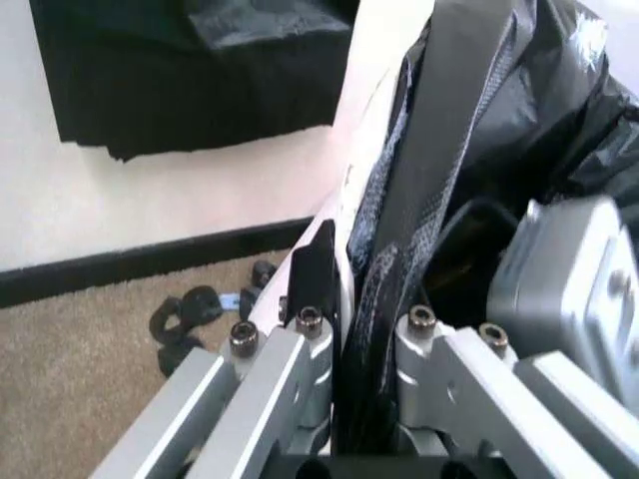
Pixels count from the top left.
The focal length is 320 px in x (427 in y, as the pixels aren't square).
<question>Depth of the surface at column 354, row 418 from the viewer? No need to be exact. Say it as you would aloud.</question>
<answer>Ten centimetres.</answer>
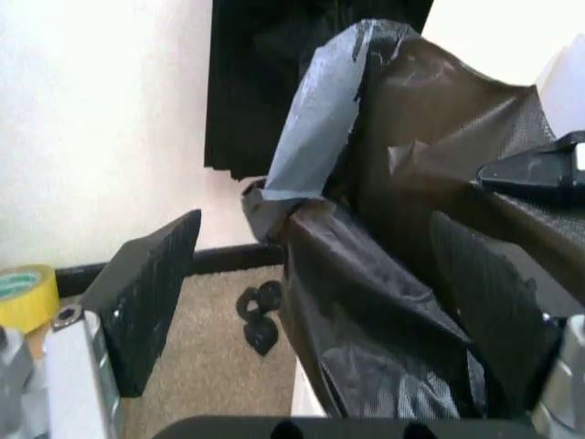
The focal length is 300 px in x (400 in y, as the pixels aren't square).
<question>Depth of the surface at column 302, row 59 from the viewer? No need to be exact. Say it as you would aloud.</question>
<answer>Forty-one centimetres.</answer>
